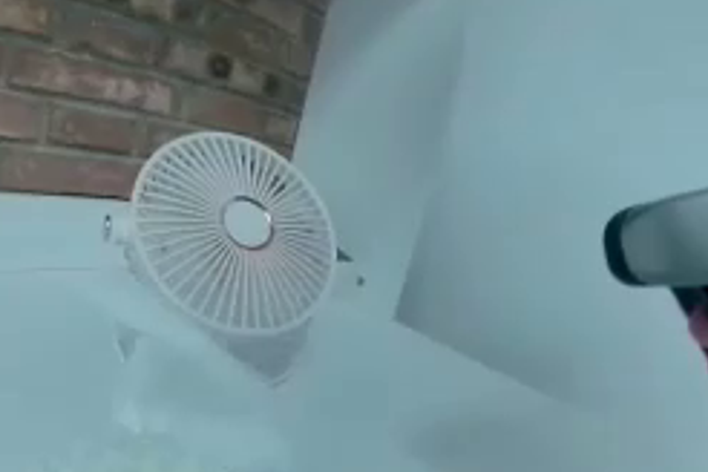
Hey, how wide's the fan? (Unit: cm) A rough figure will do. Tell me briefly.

The true width of the fan is 14 cm.

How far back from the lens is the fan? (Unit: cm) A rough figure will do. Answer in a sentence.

By my estimate, the fan is 27 cm from the camera.

